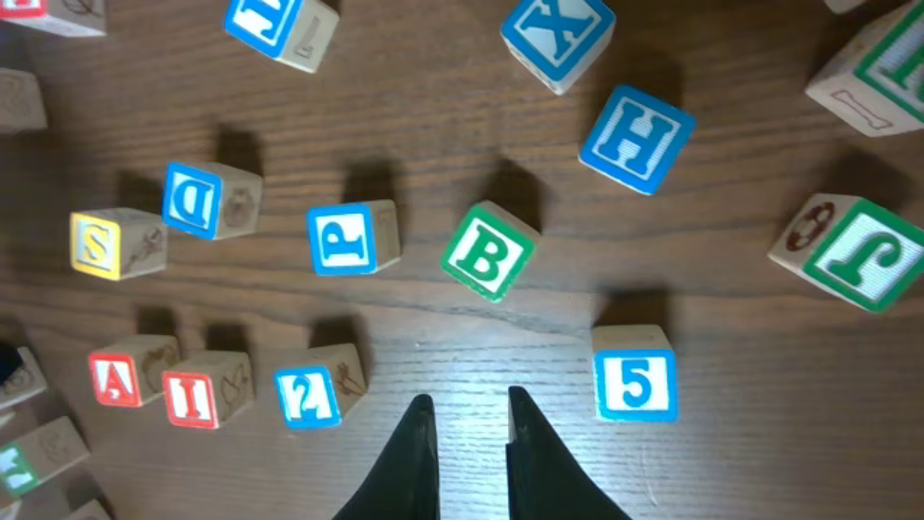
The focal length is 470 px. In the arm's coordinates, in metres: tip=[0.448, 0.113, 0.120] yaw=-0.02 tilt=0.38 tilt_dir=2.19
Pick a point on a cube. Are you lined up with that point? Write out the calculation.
Cube: pixel (848, 244)
Spot straight below the gripper: (522, 300)
Offset right in the image ≈ 0.112 m
Offset up in the image ≈ 0.032 m
Image right, in the arm's axes = (cos(yaw), sin(yaw)) = (cos(-0.02), sin(-0.02)) = (1.000, -0.020)
Image up, in the arm's axes = (-sin(yaw), cos(yaw)) = (0.020, 1.000)
Move = offset right * image right + offset up * image up = 0.112 * (1.000, -0.020) + 0.032 * (0.020, 1.000) = (0.113, 0.030) m
New position = tip + move = (0.448, 0.113) + (0.113, 0.030) = (0.561, 0.143) m
Distance to move = sqrt(0.113^2 + 0.030^2) = 0.117 m
Lined up (within 0.02 m)? 0.117 >= 0.02, so no
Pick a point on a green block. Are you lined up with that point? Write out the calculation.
Green block: pixel (493, 246)
Spot straight below the gripper: (522, 300)
Offset right in the image ≈ -0.010 m
Offset up in the image ≈ 0.028 m
Image right, in the arm's axes = (cos(yaw), sin(yaw)) = (cos(-0.02), sin(-0.02)) = (1.000, -0.020)
Image up, in the arm's axes = (-sin(yaw), cos(yaw)) = (0.020, 1.000)
Move = offset right * image right + offset up * image up = -0.010 * (1.000, -0.020) + 0.028 * (0.020, 1.000) = (-0.009, 0.028) m
New position = tip + move = (0.448, 0.113) + (-0.009, 0.028) = (0.439, 0.141) m
Distance to move = sqrt((-0.009)^2 + 0.028^2) = 0.029 m
Lined up (within 0.02 m)? 0.029 >= 0.02, so no
